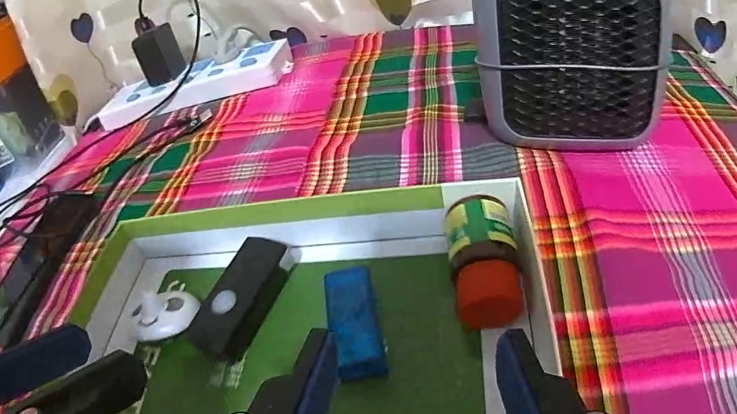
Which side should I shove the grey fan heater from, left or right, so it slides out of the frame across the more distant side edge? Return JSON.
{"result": "right"}

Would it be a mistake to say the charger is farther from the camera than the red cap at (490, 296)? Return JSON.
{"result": "no"}

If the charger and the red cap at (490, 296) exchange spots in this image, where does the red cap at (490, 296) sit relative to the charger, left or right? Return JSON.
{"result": "left"}

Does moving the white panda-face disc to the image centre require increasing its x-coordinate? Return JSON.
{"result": "yes"}

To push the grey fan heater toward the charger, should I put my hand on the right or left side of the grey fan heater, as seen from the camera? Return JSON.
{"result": "right"}

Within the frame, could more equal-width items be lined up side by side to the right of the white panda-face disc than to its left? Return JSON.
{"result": "yes"}

